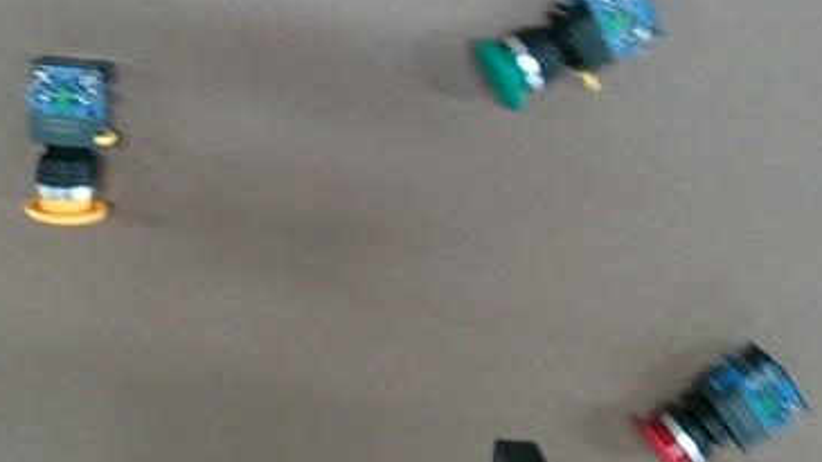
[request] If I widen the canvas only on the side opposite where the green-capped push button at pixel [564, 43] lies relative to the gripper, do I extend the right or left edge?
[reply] left
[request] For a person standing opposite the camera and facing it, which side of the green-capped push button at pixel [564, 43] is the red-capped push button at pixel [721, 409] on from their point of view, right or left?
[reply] left
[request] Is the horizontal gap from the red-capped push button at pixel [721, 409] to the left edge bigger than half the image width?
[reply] yes
